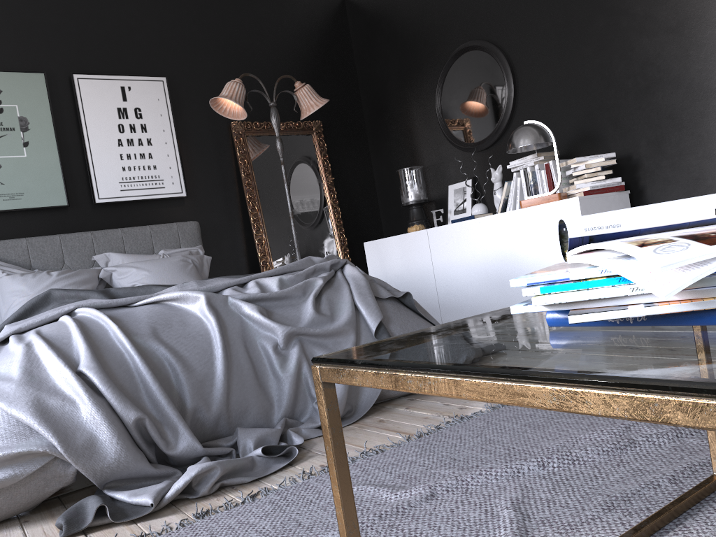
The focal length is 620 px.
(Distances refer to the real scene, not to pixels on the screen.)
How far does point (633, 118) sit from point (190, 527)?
383 centimetres

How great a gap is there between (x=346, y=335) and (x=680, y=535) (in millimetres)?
1779

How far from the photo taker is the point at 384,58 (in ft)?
20.5

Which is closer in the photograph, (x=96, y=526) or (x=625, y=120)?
(x=96, y=526)

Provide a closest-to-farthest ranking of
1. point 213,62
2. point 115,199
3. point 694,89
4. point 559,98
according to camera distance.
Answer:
point 694,89, point 559,98, point 115,199, point 213,62

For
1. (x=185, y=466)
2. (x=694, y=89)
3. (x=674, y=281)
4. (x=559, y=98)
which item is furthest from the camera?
(x=559, y=98)

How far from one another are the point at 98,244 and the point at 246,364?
280cm

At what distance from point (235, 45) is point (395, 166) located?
6.33 feet

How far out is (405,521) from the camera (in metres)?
1.62

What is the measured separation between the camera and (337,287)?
10.3 ft

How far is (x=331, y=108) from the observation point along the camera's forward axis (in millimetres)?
6435

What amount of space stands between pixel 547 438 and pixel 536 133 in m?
2.61

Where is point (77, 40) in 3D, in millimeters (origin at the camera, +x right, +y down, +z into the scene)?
(-2298, -1975, 5088)

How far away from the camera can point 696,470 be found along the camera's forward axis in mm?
1630

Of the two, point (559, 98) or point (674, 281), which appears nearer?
point (674, 281)

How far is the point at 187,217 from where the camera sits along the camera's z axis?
5498mm

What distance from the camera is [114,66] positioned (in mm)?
5235

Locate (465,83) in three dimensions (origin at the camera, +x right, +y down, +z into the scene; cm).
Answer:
(93, -171, 537)

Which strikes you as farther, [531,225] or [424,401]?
[531,225]

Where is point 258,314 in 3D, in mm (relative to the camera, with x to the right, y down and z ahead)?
(-447, 150, 2782)

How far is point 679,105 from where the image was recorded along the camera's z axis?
3.95m

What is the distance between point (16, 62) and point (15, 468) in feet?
12.7

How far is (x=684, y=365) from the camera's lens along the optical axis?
1.68 feet
